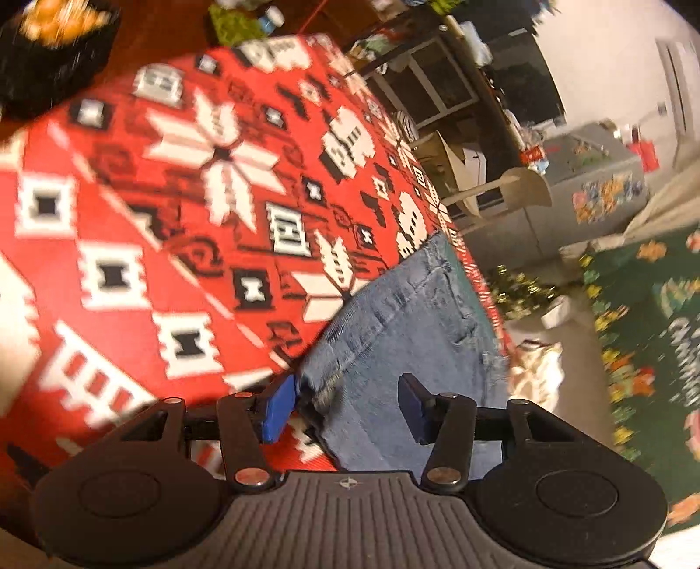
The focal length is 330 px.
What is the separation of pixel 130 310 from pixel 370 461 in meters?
0.169

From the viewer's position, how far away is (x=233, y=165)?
17.2 centimetres

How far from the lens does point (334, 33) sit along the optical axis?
1.179 metres

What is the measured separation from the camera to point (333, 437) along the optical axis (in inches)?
7.01

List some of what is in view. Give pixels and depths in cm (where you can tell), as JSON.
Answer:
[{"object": "shorts", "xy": [402, 332], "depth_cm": 26.9}, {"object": "black crate", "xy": [48, 52]}]

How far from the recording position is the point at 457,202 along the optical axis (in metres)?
1.150

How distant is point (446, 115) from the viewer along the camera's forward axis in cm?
159.8

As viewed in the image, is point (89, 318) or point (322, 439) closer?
point (89, 318)

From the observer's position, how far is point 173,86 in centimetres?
14.1

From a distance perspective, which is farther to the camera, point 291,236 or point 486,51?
point 486,51

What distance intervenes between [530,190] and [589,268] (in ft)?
2.286

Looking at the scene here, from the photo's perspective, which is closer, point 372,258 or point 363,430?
point 363,430

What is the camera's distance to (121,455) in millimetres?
56

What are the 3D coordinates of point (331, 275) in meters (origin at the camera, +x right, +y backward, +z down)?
(-0.012, -0.226, -0.020)

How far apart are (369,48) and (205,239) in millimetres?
1628

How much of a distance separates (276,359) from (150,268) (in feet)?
0.260

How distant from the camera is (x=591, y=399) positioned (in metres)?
1.142

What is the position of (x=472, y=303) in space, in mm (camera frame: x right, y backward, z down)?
(206, -518, -1)
